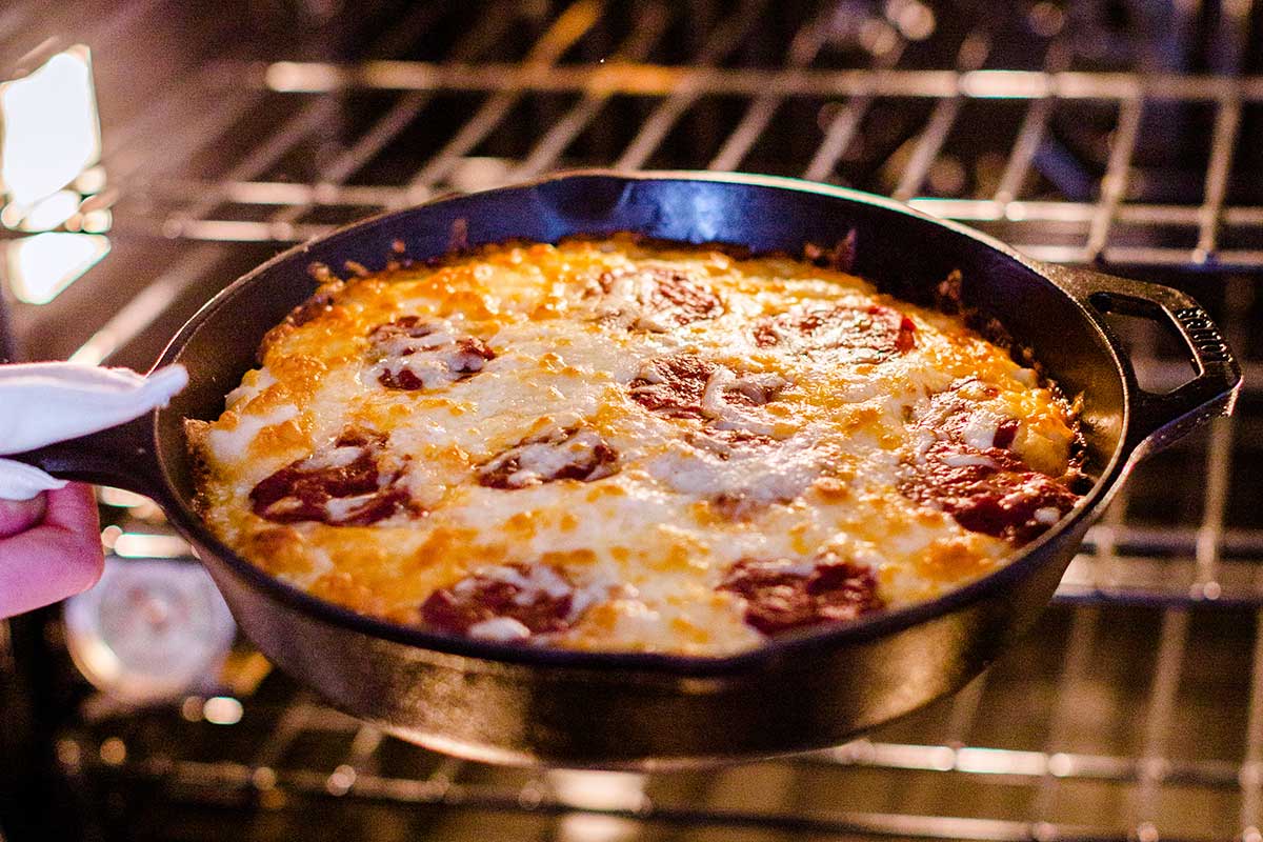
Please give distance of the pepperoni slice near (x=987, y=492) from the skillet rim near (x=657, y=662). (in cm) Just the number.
16.6
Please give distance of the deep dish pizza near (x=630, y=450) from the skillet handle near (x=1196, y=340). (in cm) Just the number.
18.6
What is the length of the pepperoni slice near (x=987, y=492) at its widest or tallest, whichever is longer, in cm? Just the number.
5.2
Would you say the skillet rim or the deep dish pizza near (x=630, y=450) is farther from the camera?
deep dish pizza
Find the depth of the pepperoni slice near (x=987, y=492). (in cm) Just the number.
59.0
